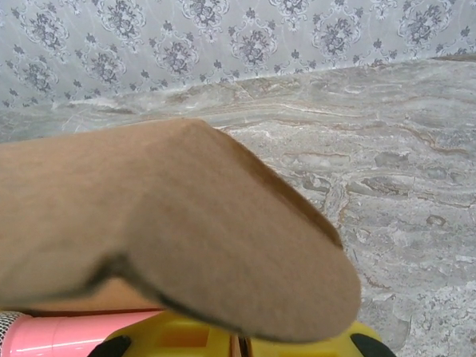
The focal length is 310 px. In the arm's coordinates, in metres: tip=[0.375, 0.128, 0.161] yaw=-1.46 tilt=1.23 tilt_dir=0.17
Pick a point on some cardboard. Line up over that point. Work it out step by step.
Cardboard: at (164, 207)
Spot straight below the gripper: (240, 302)
Gap right in the picture ~ -0.002 m
Gap up in the picture ~ -0.010 m, ignoring height (the point only appears above the landing spot because of the viewpoint)
Picture right, in the arm's axes = (cos(yaw), sin(yaw)) = (cos(-1.46), sin(-1.46)) = (0.111, -0.994)
Picture up, in the arm's axes = (-sin(yaw), cos(yaw)) = (0.994, 0.111)
Move = gap right * picture right + gap up * picture up = -0.002 * (0.111, -0.994) + (-0.010) * (0.994, 0.111) = (-0.010, 0.001) m
Target = tip + move = (0.375, 0.128) + (-0.010, 0.001) = (0.365, 0.129) m
Length of the move = sqrt((-0.010)**2 + 0.001**2) = 0.010 m
Lined up to begin with (within 0.02 m)? 0.010 < 0.02, so yes
